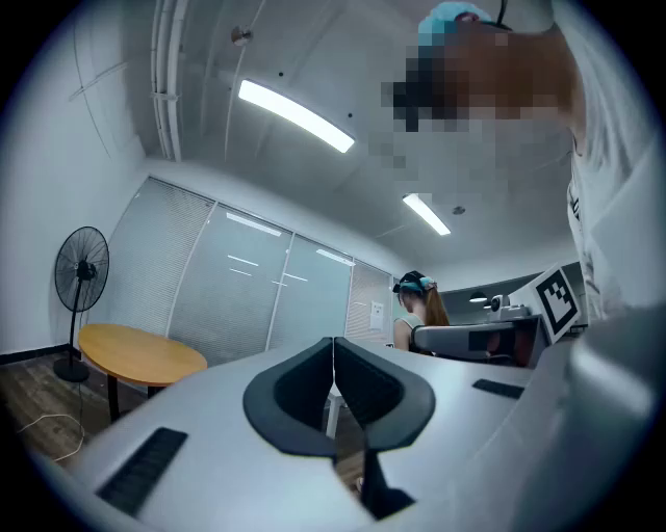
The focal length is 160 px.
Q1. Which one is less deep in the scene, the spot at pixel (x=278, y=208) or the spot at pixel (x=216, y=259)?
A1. The spot at pixel (x=216, y=259).

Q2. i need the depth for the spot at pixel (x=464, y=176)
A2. 6.1ft.

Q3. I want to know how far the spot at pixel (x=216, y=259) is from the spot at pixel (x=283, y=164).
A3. 5.8ft.

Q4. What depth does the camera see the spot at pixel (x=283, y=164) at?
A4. 7.3ft.

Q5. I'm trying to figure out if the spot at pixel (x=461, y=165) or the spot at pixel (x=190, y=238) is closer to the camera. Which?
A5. The spot at pixel (x=190, y=238).

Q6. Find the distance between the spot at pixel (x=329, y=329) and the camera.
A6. 6.8ft.

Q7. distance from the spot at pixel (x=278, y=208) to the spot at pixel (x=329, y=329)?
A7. 6.0ft.

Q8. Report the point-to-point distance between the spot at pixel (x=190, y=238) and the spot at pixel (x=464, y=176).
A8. 12.6ft.

